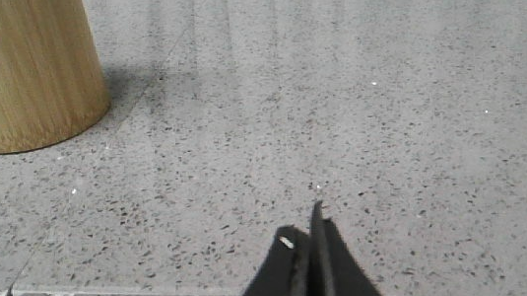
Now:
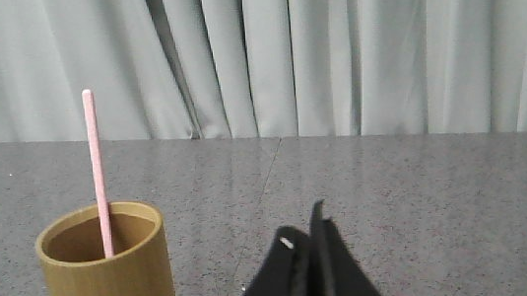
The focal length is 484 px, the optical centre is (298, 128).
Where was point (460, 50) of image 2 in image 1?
out of view
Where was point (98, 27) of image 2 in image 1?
out of view
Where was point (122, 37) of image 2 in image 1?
out of view
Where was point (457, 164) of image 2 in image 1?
out of view
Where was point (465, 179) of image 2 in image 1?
out of view
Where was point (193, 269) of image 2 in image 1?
[131, 34]
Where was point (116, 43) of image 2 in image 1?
out of view
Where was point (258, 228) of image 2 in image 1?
[215, 2]
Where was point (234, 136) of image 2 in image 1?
out of view
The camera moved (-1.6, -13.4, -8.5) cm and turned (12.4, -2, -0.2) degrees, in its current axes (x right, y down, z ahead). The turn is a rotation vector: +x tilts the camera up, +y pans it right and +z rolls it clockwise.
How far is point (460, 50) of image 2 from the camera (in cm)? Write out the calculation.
Same point in image 1: out of view, so can't triangulate
Depth: about 76.2 cm
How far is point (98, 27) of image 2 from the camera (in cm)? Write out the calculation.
Same point in image 1: out of view, so can't triangulate
Depth: about 79.7 cm
